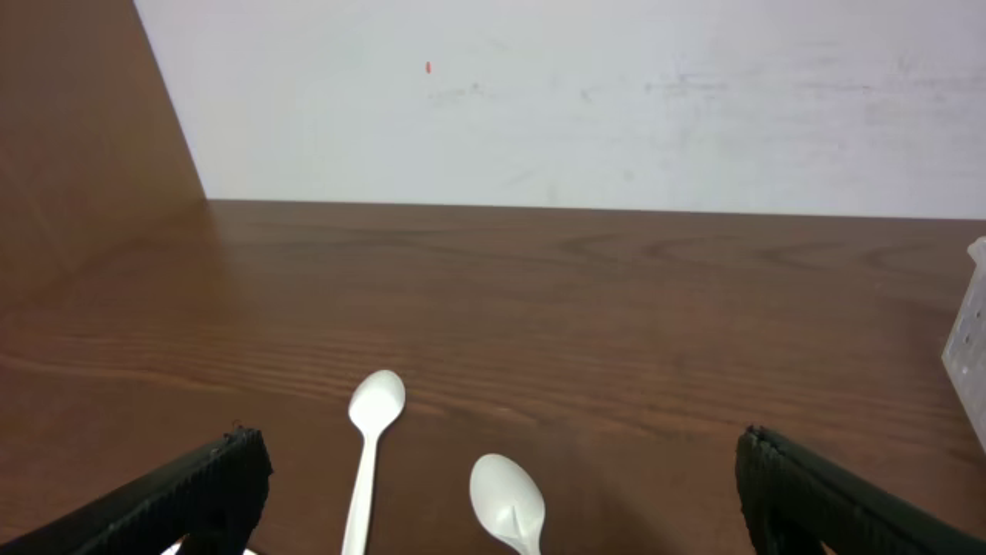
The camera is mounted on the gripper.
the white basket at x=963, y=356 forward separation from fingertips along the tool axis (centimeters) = 20.1
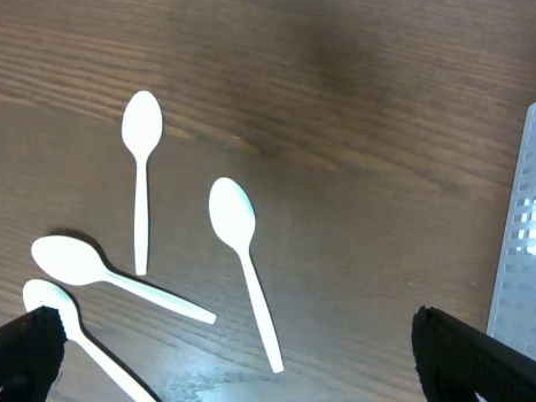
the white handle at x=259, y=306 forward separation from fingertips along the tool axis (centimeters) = 17.1
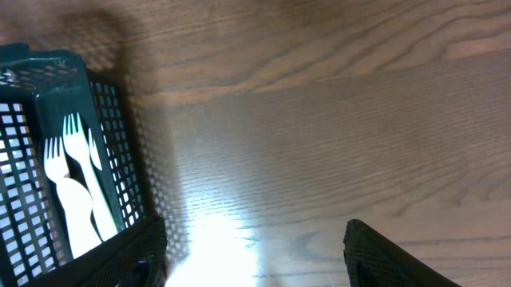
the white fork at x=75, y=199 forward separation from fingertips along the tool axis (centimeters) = 17.0
